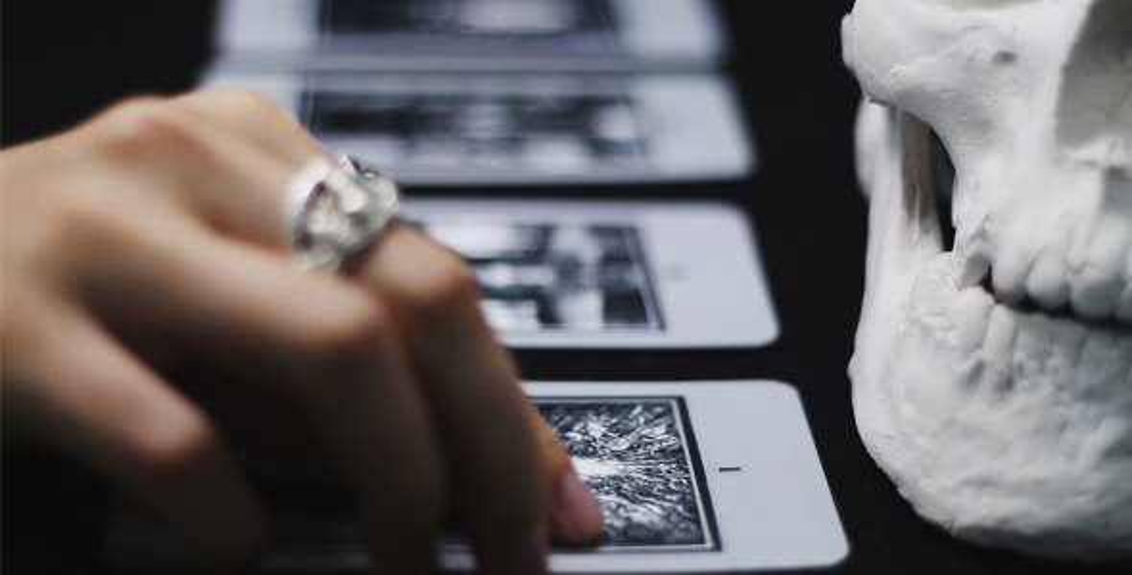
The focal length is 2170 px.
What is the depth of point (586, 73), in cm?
57.1
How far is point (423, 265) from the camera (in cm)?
33.0
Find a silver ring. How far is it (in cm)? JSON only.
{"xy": [336, 209], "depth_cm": 33.4}
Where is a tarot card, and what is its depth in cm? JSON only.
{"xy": [520, 127], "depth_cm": 53.9}
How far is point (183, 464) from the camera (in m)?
0.316
